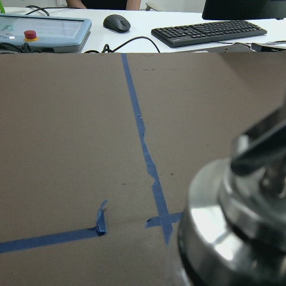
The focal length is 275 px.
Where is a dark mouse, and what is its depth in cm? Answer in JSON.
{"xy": [117, 22], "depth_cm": 94.5}
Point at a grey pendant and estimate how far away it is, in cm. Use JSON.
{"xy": [40, 30], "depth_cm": 80.4}
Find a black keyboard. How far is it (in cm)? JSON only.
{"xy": [211, 31], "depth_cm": 98.6}
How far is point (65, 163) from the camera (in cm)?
31.1
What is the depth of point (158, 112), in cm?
40.9
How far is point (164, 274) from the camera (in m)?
0.225
